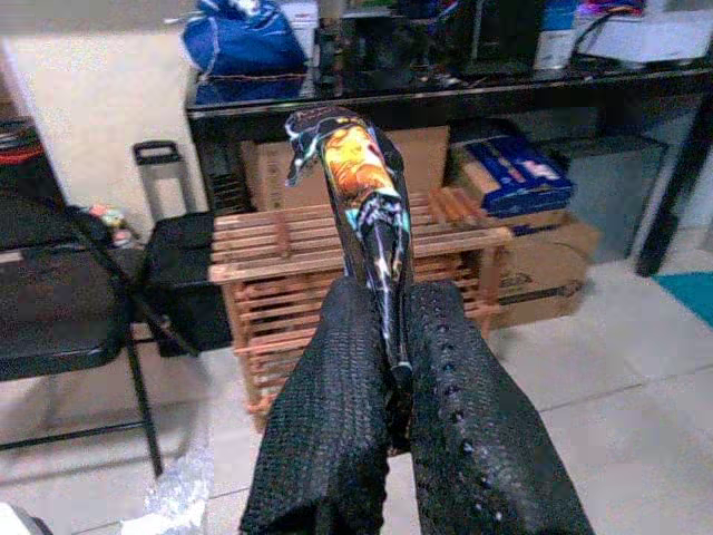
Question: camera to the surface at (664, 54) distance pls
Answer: approximately 119.6 centimetres

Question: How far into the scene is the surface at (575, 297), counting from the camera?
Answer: approximately 129.7 centimetres

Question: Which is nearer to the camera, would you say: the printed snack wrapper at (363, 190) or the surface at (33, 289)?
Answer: the printed snack wrapper at (363, 190)

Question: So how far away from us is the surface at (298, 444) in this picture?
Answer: approximately 6.0 centimetres

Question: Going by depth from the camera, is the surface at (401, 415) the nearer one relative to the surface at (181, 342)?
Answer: yes

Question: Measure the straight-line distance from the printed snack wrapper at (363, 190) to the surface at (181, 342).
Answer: approximately 112.6 centimetres

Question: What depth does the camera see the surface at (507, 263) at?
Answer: approximately 119.1 centimetres

